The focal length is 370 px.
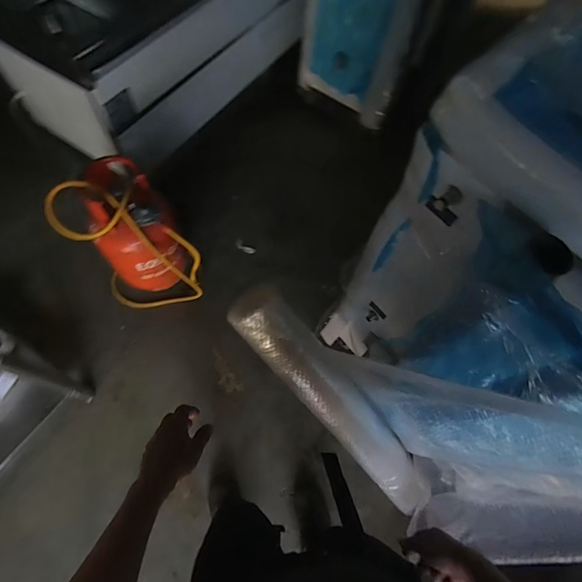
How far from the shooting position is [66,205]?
1.235m

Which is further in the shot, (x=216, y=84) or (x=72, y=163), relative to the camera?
(x=72, y=163)

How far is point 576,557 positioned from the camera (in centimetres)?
66.8

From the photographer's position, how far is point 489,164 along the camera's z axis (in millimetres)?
504

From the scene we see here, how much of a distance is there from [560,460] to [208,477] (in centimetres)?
108.7

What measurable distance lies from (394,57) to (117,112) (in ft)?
3.826

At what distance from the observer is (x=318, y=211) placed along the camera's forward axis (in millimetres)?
2041

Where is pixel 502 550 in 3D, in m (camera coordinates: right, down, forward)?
(0.457, 0.559, 0.799)

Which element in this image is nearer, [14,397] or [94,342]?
[14,397]

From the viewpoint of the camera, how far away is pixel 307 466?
1.324 meters

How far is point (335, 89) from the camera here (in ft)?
6.162

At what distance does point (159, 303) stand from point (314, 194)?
1.027 m

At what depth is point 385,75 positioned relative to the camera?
168.2 centimetres

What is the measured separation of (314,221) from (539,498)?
58.84 inches

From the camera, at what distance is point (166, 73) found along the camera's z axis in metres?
1.335

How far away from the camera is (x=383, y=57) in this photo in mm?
1630

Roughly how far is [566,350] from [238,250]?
136.3 centimetres

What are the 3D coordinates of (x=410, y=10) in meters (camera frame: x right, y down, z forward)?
(0.463, -1.092, 1.443)

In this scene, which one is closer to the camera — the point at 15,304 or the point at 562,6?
the point at 562,6

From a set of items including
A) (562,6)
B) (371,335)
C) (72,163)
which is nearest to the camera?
(562,6)

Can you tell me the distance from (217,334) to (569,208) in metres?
1.253

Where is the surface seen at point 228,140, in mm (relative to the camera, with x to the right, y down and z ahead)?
(-326, -785, 1930)

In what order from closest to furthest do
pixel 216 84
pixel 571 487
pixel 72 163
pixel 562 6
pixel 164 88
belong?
pixel 562 6, pixel 571 487, pixel 164 88, pixel 216 84, pixel 72 163
